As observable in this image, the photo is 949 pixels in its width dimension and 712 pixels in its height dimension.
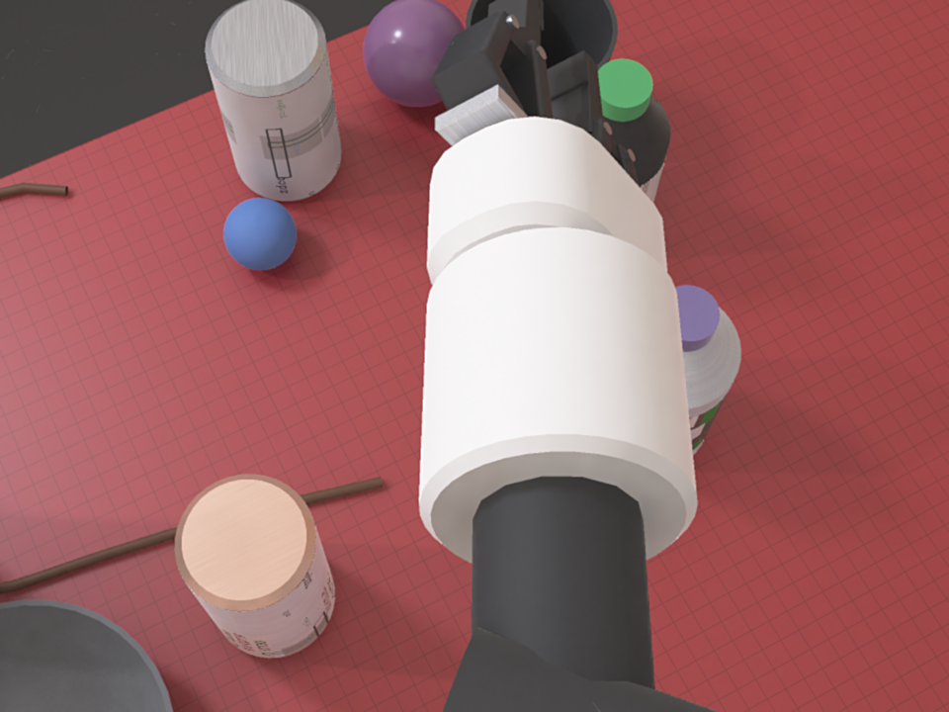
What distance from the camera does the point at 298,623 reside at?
2.256 feet

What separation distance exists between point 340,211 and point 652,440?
54.1cm

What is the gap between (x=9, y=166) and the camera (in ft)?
5.86

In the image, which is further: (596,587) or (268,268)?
(268,268)

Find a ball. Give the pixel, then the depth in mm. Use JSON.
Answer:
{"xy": [408, 49], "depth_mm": 822}

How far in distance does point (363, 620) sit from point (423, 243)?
23.3 centimetres

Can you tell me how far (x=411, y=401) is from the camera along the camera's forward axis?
800 mm

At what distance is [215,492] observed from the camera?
0.65 meters

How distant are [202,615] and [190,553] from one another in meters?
0.12

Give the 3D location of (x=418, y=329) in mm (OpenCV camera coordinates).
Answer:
(-33, -16, 818)

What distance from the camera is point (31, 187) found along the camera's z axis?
2.770ft

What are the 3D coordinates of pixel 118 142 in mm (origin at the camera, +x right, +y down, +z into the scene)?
(-224, -134, 865)

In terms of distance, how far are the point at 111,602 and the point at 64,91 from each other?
1.24 m

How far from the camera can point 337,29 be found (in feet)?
6.16

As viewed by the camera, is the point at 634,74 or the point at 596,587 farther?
the point at 634,74

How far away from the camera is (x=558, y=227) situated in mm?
367

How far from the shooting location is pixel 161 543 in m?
0.76

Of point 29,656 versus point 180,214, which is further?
point 180,214
